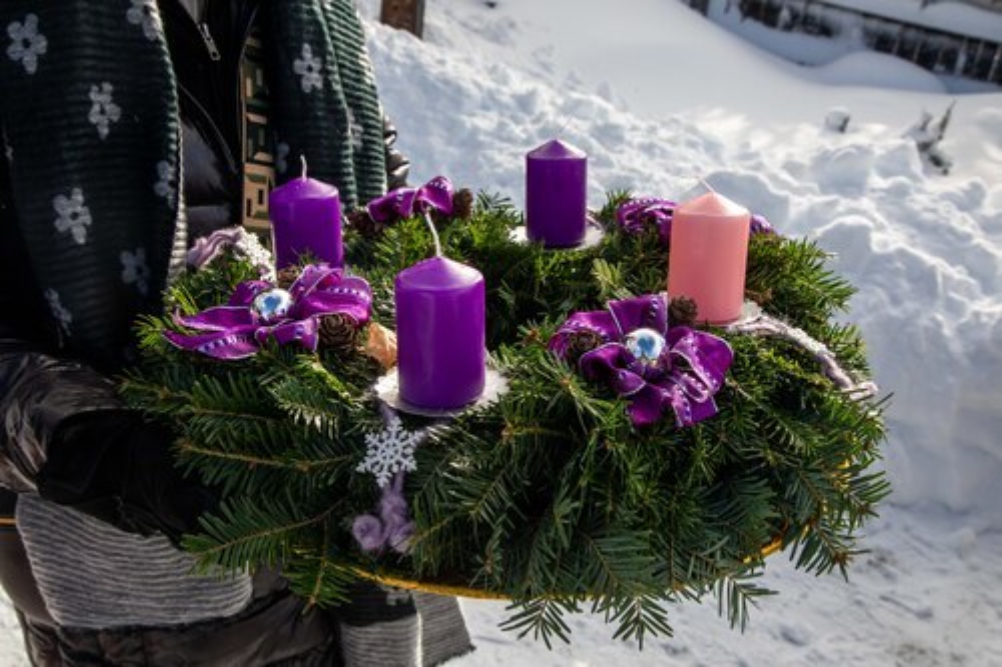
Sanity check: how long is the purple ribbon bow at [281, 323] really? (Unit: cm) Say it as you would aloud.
sixteen centimetres

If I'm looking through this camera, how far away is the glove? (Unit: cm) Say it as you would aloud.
one hundred three centimetres

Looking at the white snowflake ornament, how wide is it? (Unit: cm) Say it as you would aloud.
four centimetres

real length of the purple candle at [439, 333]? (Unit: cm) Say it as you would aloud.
ten centimetres

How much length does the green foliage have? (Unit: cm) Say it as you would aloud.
fifty-one centimetres

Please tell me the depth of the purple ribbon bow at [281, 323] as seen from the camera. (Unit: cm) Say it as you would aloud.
one hundred four centimetres

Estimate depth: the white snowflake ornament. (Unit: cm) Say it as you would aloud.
ninety-four centimetres

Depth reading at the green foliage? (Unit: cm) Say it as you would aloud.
ninety-five centimetres

